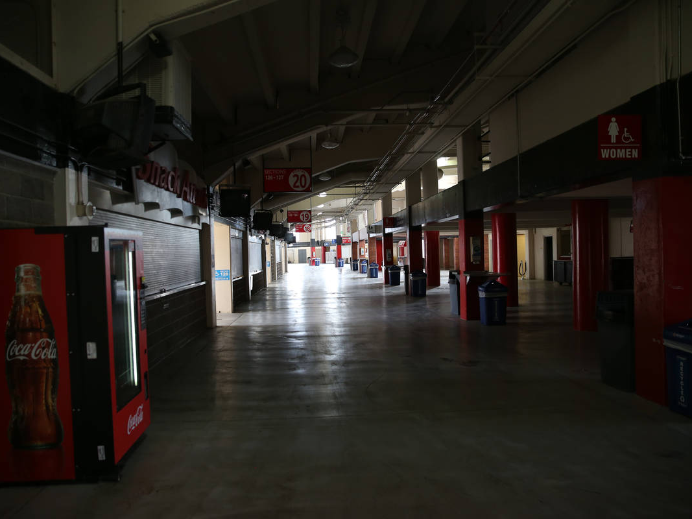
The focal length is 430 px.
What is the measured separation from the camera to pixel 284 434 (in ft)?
12.8

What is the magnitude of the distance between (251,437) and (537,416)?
108 inches

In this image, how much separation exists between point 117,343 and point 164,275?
371 cm

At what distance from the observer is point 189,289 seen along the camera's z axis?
327 inches

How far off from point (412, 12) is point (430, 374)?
17.1 ft

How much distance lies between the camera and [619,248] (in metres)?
15.9

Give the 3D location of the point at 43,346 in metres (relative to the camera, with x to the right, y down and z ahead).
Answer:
(-2.19, 0.62, 3.08)

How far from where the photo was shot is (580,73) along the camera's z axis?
607 cm

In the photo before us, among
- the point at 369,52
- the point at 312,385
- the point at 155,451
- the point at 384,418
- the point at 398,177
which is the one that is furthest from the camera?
the point at 398,177

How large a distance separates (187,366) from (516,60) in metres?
6.46

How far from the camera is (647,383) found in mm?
4628

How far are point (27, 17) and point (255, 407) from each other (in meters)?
4.39

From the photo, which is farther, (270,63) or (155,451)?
(270,63)

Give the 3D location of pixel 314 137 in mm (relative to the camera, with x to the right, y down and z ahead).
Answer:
(-919, -3475, 12380)

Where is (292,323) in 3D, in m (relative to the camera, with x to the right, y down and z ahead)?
(-1.29, 1.52, 10.32)

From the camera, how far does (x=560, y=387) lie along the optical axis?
5.12m

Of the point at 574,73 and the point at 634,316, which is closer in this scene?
the point at 634,316

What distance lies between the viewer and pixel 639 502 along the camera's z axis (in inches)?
112

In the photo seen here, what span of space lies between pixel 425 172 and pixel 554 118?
8914mm

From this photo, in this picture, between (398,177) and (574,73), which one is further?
(398,177)

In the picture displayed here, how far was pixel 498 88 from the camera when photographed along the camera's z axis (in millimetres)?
7203

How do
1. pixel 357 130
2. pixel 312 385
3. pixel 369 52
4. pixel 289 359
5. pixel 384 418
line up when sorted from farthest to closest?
pixel 357 130
pixel 369 52
pixel 289 359
pixel 312 385
pixel 384 418

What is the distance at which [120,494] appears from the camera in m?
2.97
